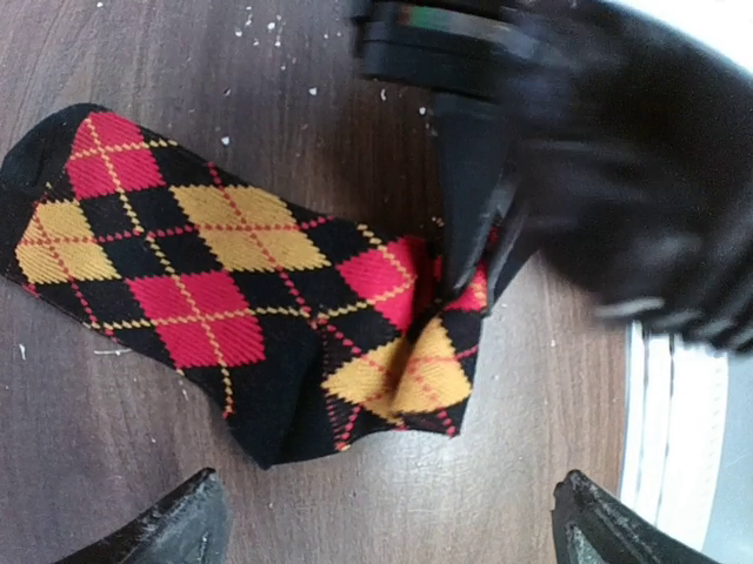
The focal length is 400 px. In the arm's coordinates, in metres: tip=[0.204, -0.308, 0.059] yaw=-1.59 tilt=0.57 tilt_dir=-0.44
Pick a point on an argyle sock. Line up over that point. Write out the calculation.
Argyle sock: pixel (288, 308)
Going straight down, the gripper lands at: (355, 444)
Offset right in the picture ~ -0.024 m
Offset up in the picture ~ 0.052 m
Picture right, in the arm's axes = (cos(yaw), sin(yaw)) = (cos(-1.59), sin(-1.59)) = (-0.019, -1.000)
Picture up, in the arm's axes = (-sin(yaw), cos(yaw)) = (1.000, -0.019)
Move = offset right * picture right + offset up * picture up = -0.024 * (-0.019, -1.000) + 0.052 * (1.000, -0.019) = (0.052, 0.023) m
Target = tip + move = (0.204, -0.308) + (0.052, 0.023) = (0.256, -0.285) m
Length of the move = sqrt(0.052**2 + 0.023**2) = 0.057 m
Lined up to begin with (within 0.02 m)? 0.057 >= 0.02, so no
